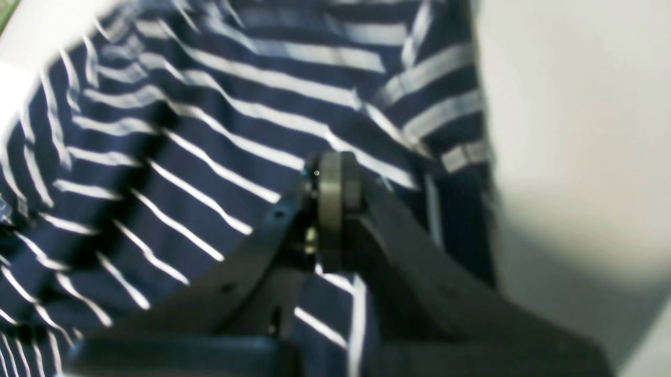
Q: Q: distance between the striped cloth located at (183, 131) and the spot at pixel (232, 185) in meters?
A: 0.069
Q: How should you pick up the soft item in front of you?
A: Pinch a raised fold and lift gently
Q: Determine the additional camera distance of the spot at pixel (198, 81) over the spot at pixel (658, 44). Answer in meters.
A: 0.088
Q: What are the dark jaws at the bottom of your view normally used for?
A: Gripping and picking things up
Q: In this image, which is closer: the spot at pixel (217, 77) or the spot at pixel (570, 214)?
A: spot at pixel (570, 214)
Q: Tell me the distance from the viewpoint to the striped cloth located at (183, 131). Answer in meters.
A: 0.225
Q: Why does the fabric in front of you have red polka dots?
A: It doesn't; it has white stripes on navy
